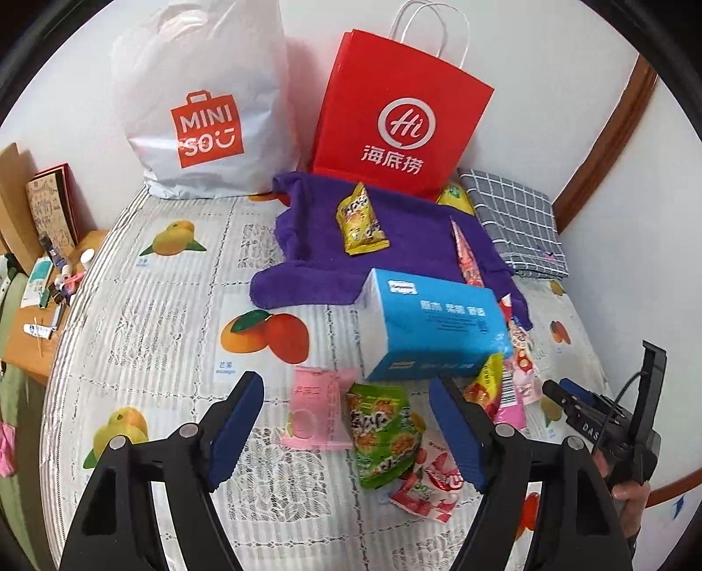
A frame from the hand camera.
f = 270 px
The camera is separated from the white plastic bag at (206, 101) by 21.4 centimetres.
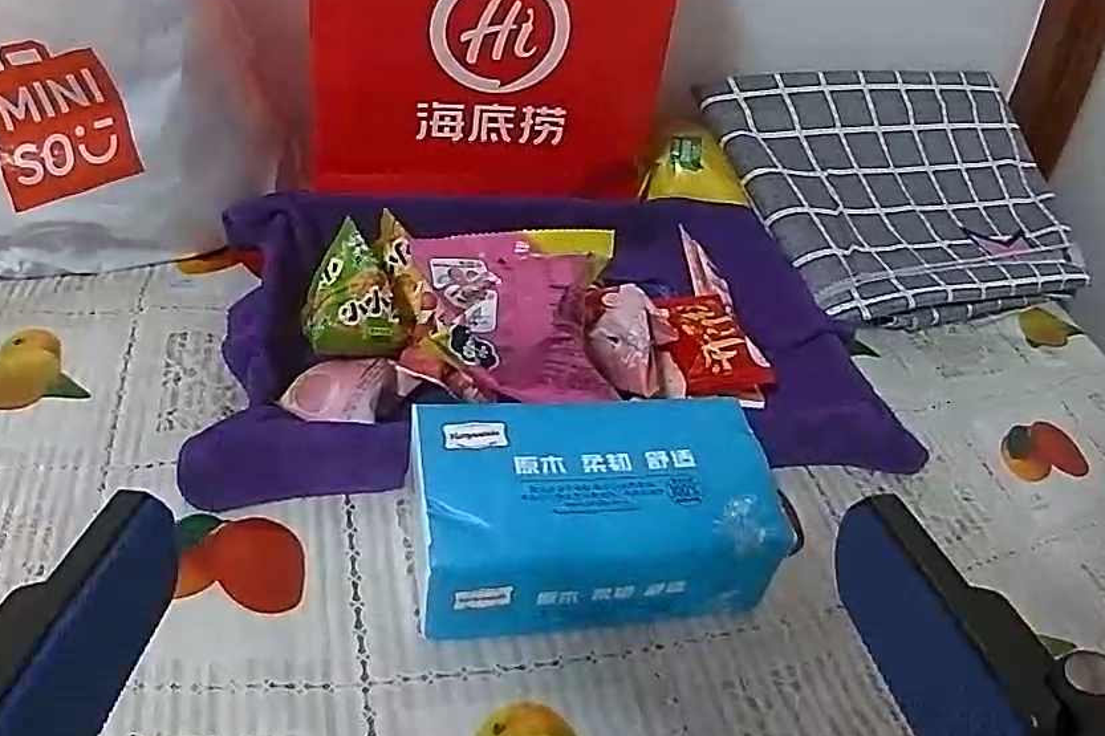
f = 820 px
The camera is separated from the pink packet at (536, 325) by 37.4 centimetres.
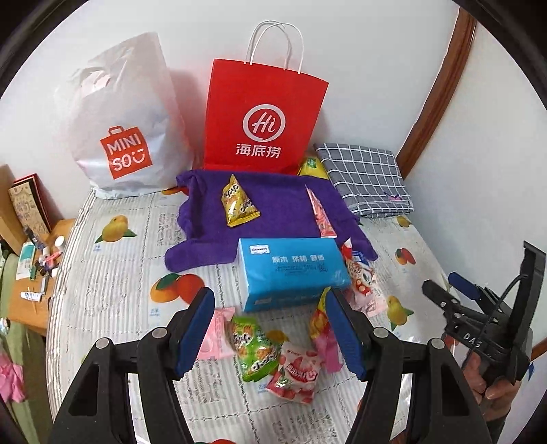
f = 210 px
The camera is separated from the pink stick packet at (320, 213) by 42.3 centimetres.
